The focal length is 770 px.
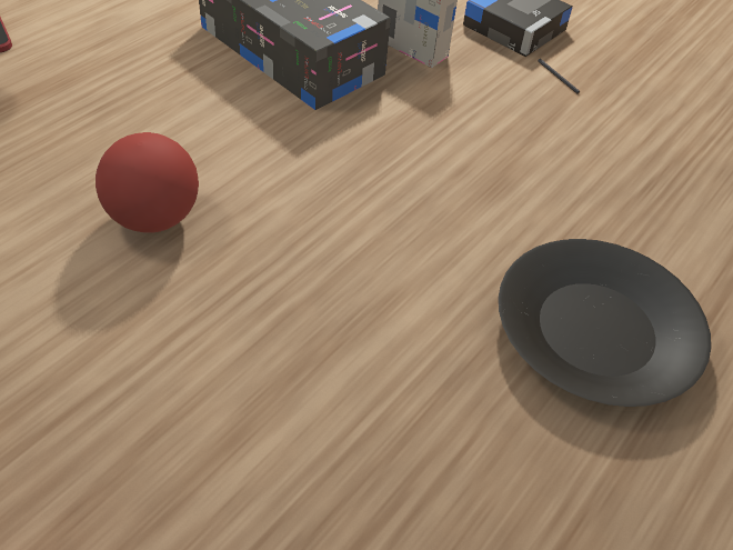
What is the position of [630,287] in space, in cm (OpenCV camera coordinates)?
(18.9, 0.9, 55.7)

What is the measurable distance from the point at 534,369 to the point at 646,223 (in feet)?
0.64

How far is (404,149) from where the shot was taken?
0.65m

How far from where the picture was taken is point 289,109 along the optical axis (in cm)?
68.0

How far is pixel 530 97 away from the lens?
71.4 centimetres

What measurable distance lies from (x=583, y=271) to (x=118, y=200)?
333 mm

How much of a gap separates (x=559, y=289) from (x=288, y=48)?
310 mm

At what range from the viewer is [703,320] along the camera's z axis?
0.53 metres

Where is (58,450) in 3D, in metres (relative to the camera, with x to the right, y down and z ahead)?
(-0.181, 0.103, 0.455)

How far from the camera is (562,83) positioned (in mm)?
731

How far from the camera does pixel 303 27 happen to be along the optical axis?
658 millimetres

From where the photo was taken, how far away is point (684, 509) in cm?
45.6

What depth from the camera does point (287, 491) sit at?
1.467 feet

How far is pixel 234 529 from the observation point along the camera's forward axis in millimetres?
431

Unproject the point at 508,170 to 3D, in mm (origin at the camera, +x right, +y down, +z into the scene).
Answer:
(118, -87, 644)
